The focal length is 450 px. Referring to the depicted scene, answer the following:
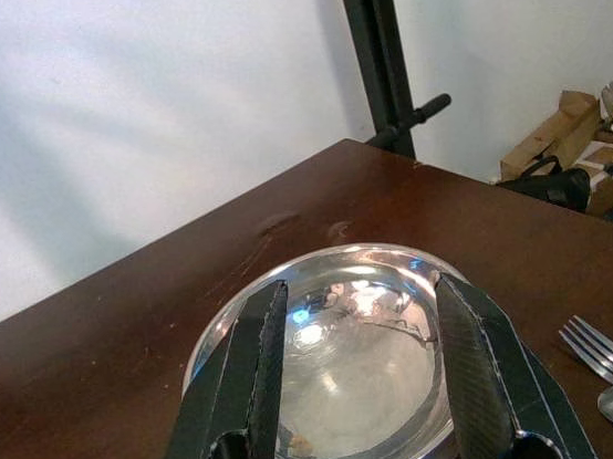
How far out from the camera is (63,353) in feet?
1.346

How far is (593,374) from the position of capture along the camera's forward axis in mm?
239

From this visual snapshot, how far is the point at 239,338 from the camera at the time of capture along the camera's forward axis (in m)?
0.083

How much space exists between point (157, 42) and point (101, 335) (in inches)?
19.91

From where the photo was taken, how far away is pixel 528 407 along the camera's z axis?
6.5cm

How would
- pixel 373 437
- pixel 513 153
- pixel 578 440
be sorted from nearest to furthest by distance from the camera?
pixel 578 440 → pixel 373 437 → pixel 513 153

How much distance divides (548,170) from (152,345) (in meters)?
0.909

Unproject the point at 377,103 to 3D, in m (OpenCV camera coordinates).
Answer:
(0.130, -0.230, 0.809)

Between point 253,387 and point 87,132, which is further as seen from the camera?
point 87,132

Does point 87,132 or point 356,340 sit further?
point 87,132

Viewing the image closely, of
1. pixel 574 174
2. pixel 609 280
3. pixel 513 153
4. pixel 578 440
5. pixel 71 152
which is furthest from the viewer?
pixel 513 153

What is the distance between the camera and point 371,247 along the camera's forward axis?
286 mm

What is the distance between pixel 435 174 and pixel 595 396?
0.280 m

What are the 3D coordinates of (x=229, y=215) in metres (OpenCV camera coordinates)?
(-0.092, -0.017, 0.533)

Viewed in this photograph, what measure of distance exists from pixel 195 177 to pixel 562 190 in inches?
28.52

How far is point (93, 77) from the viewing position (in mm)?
693

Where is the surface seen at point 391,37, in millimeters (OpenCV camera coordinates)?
(138, -315, 722)

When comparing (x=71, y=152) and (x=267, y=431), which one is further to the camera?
(x=71, y=152)

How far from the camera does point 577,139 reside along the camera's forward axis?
1139 mm

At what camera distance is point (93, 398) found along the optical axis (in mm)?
350

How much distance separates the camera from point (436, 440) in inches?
7.14

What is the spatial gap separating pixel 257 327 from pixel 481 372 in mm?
42

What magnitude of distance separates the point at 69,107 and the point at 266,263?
1.558 feet
